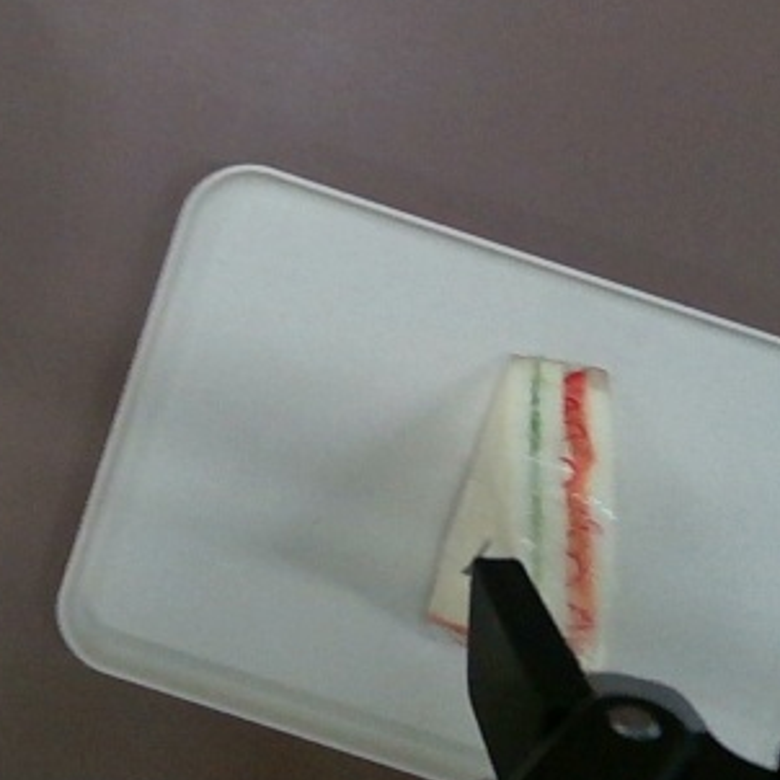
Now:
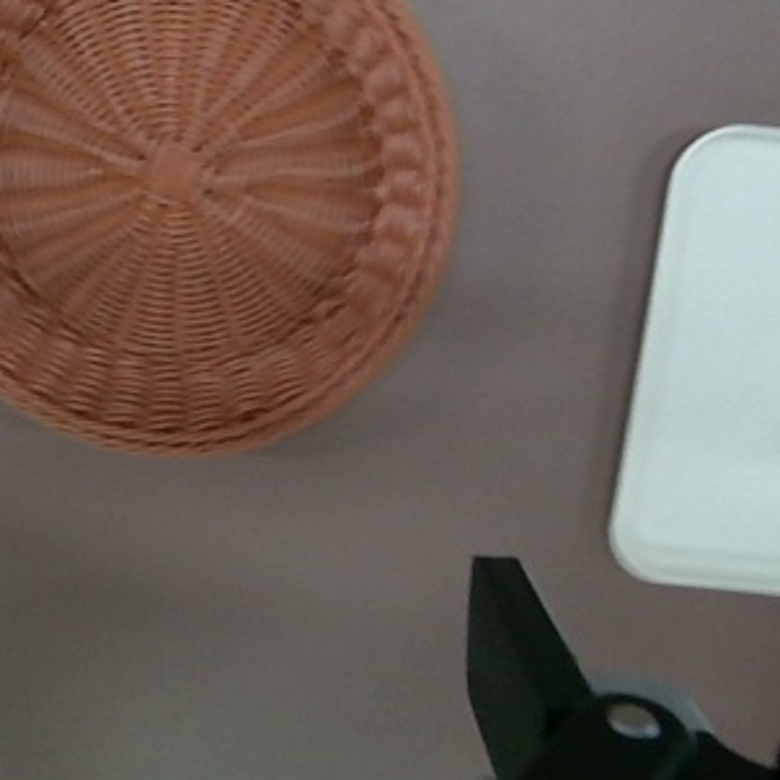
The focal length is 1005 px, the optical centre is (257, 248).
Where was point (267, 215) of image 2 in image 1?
out of view
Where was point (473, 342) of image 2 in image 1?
out of view
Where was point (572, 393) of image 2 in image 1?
[47, 432]
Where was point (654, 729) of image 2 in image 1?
on the gripper
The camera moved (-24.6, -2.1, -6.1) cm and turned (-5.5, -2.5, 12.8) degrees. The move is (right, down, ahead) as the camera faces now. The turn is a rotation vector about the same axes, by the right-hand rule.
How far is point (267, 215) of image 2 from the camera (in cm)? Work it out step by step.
Same point in image 1: out of view, so can't triangulate
Estimated depth ~ 55.0 cm
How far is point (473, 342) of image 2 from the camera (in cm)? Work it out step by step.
Same point in image 1: out of view, so can't triangulate
Estimated depth ~ 57.2 cm
